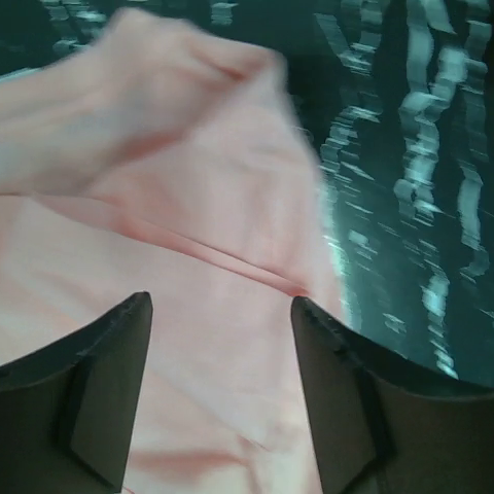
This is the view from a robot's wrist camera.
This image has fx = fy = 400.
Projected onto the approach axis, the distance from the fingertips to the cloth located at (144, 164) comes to 10 centimeters.
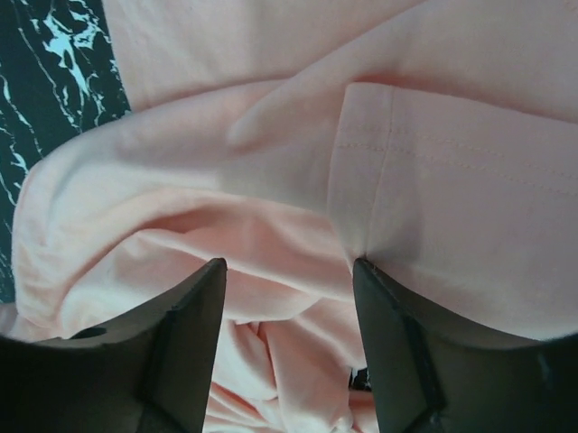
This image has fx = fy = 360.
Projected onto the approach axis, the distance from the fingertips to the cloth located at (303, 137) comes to 4 centimeters.
